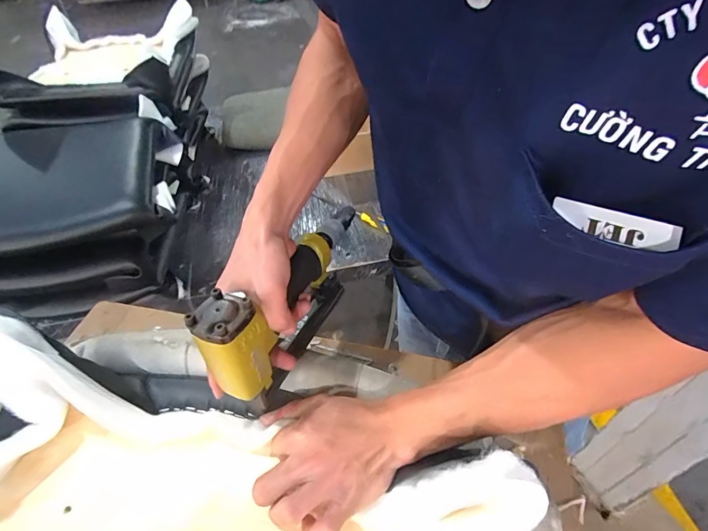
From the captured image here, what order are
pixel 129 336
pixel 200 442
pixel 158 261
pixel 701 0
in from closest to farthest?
pixel 701 0 → pixel 200 442 → pixel 129 336 → pixel 158 261

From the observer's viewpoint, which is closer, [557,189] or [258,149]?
[557,189]

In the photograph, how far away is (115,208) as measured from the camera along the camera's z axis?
0.808 metres

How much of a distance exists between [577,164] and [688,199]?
0.053 metres

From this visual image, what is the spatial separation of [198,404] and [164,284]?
621 millimetres

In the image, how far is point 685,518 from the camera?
4.091 ft

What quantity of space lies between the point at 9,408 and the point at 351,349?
358 mm

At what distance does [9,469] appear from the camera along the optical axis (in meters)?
0.371

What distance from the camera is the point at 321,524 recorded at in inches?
12.09

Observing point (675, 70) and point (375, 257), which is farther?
point (375, 257)

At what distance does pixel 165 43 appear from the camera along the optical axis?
3.826 feet

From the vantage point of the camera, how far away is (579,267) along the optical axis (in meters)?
0.222

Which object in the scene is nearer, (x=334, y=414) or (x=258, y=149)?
(x=334, y=414)

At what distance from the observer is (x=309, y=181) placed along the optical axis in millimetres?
388

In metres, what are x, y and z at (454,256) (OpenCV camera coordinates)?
(0.088, -0.008, 0.351)

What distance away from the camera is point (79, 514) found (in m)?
0.346

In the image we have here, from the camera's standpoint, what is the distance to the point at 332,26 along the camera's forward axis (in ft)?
1.250

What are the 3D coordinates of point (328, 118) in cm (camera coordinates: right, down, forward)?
(-2.5, -14.2, 38.4)

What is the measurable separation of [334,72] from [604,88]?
275 mm

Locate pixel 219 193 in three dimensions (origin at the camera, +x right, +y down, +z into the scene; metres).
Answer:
(-0.430, -0.231, 1.254)

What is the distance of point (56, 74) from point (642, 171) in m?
1.425

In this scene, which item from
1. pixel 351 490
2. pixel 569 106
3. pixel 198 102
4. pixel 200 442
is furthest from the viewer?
pixel 198 102

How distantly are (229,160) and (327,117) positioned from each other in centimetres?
109.0
